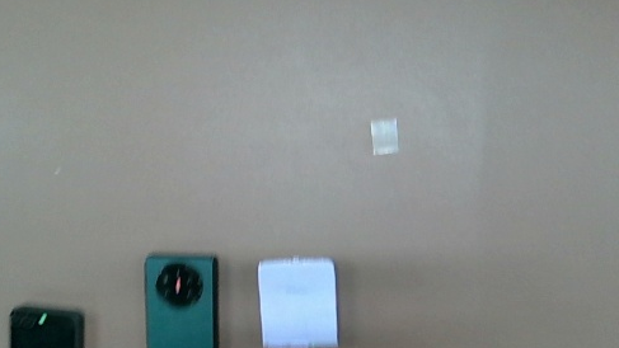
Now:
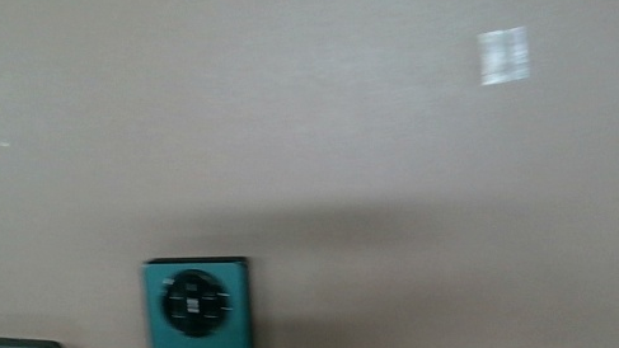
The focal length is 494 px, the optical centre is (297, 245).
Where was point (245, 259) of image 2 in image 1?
[216, 257]
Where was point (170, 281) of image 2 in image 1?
[163, 269]
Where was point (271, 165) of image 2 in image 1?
[236, 196]
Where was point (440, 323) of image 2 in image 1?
[343, 307]
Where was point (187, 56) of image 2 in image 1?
[185, 123]
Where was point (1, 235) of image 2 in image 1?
[48, 232]
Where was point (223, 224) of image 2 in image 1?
[201, 233]
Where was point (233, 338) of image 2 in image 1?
[203, 310]
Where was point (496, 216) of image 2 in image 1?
[380, 237]
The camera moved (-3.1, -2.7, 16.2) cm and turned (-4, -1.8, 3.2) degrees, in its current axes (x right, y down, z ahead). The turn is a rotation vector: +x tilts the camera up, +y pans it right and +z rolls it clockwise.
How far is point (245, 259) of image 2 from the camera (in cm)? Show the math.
Same point in image 1: (216, 257)
Lens distortion: small
With the camera's turn undone = (216, 257) rotated by (4, 1.8, -3.2) degrees = (232, 227)
Parallax in y = 227 − 259 = -32 px
Pixels from centre = 227 − 245 = -18 px
Depth = (focal length × move down − pixels from centre × move ahead) ÷ parallax = (494 × (-2.7) − (-18) × 16.2) ÷ (-32) = (-1333.8 − (-291.6)) ÷ (-32) = -1042.2 ÷ (-32) = 32.6 cm
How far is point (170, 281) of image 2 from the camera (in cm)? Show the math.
Same point in image 1: (163, 269)
Lens distortion: small
With the camera's turn undone = (163, 269) rotated by (4, 1.8, -3.2) degrees = (180, 241)
Parallax in y = 241 − 281 = -40 px
Pixels from centre = 241 − 245 = -4 px
Depth = (focal length × move down − pixels from centre × move ahead) ÷ parallax = (494 × (-2.7) − (-4) × 16.2) ÷ (-40) = (-1333.8 − (-64.8)) ÷ (-40) = -1269 ÷ (-40) = 31.7 cm
